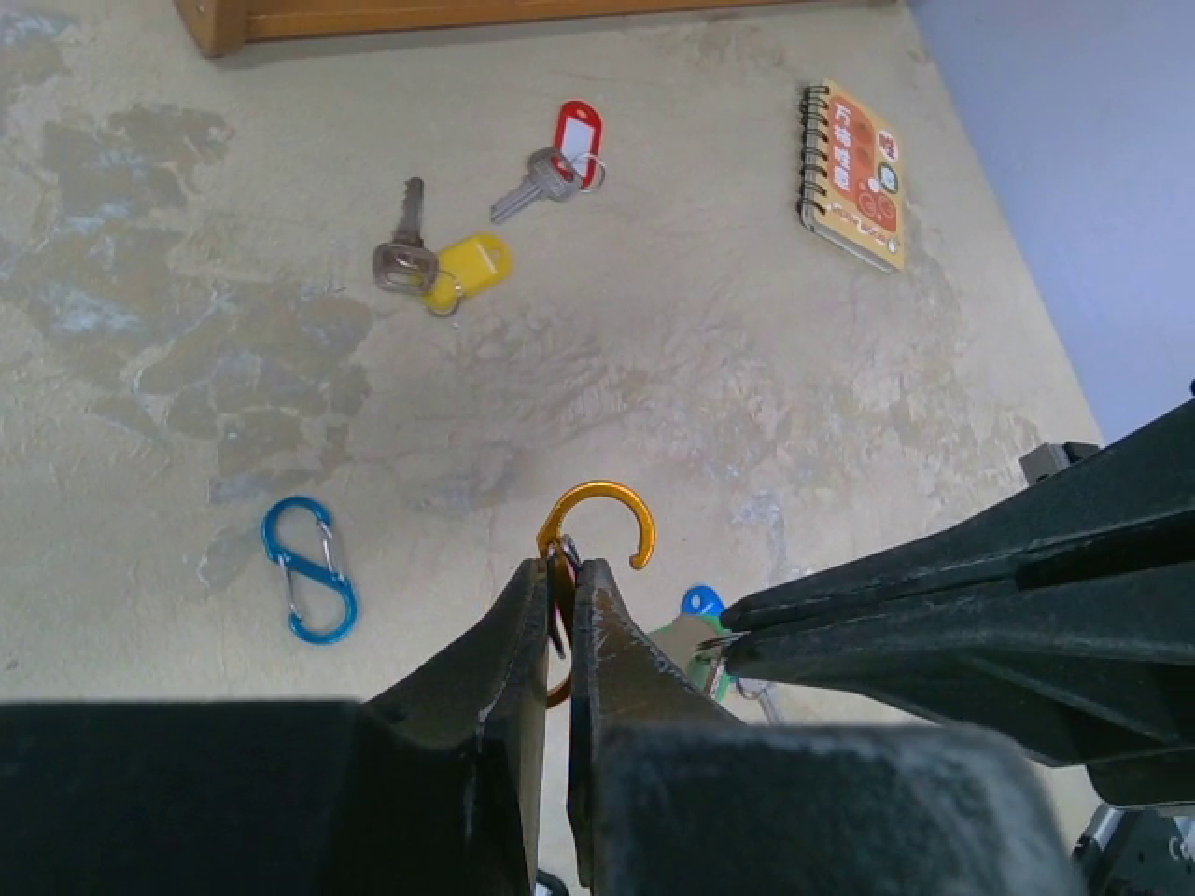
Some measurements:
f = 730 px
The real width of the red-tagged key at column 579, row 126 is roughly 0.9 inches.
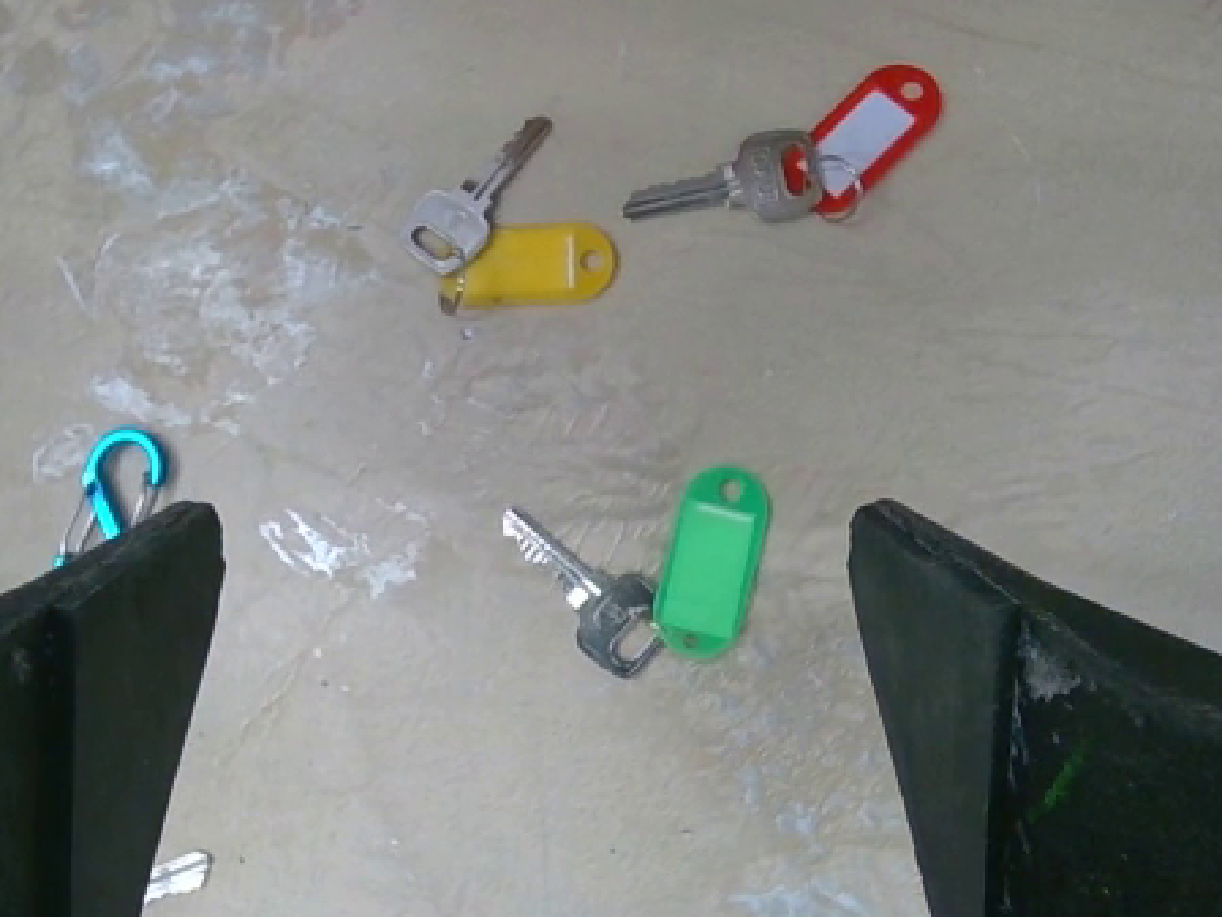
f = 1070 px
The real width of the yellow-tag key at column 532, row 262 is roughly 0.8 inches.
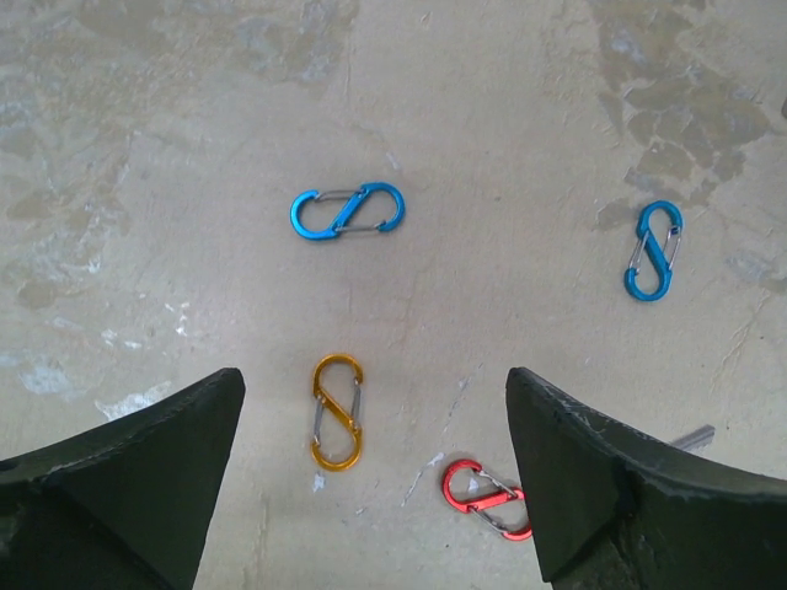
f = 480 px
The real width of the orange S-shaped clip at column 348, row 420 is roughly 0.8 inches.
